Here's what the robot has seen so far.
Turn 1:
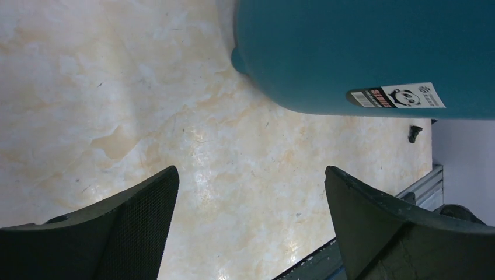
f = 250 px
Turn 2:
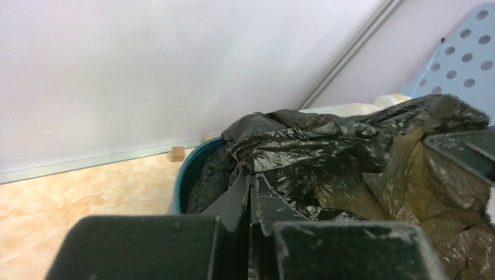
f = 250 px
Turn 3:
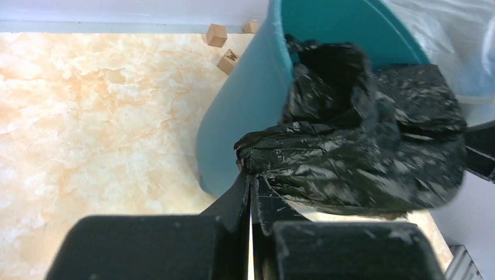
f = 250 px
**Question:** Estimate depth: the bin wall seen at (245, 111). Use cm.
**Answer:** 20.9 cm

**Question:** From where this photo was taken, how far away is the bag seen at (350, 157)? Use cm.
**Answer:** 13.7 cm

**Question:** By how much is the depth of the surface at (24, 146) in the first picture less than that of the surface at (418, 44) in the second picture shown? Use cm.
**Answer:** 44.3 cm

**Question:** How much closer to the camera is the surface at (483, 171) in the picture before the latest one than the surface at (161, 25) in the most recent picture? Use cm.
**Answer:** 21.6 cm

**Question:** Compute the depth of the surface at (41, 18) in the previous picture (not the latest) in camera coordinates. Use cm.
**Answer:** 32.4 cm

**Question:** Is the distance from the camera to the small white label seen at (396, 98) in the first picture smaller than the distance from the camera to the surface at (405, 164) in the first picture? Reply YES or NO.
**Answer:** YES

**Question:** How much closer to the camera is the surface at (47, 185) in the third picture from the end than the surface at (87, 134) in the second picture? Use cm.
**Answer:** 31.5 cm

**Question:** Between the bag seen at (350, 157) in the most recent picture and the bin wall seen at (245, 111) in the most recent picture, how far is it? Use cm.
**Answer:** 9.9 cm

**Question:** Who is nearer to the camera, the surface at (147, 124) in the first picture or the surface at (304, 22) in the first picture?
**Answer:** the surface at (304, 22) in the first picture

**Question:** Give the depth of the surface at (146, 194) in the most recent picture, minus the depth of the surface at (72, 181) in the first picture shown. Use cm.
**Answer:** 12.2 cm

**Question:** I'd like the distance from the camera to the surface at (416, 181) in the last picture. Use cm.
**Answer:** 16.8 cm

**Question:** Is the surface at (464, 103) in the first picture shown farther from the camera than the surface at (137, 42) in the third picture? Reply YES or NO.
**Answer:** NO

